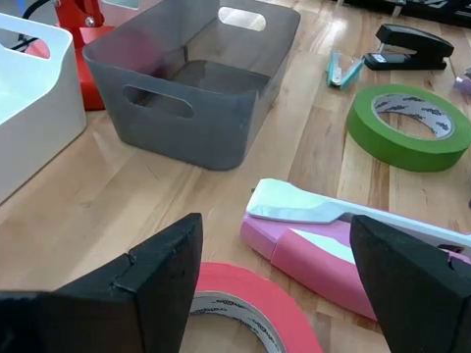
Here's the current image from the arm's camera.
Measured sideways from the fingers, the position of the pink-and-white stapler is 0.020m right.
For the fingertips to be even with the pink-and-white stapler, the arm must advance 0.088m.
